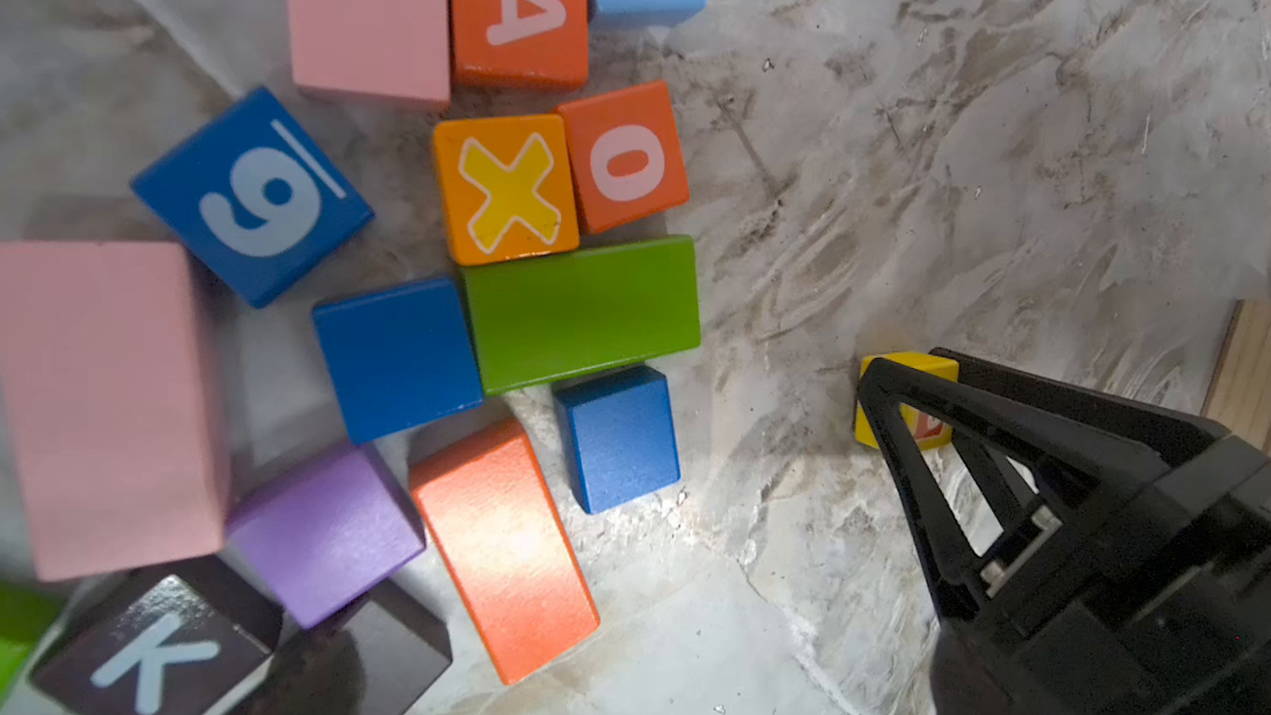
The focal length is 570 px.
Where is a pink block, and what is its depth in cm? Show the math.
Pixel: (100, 327)
Edge pixels: (83, 243), (143, 564)
Size in pixels = √((143 - 83)² + (564 - 243)²) = 327 px
Actual size ≈ 5.8 cm
Distance from the camera = focal length · actual size / size in pixels = 570 · 5.8 / 327 = 10.1 cm
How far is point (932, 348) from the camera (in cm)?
21.8
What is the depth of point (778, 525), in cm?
20.0
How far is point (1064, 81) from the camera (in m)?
0.225
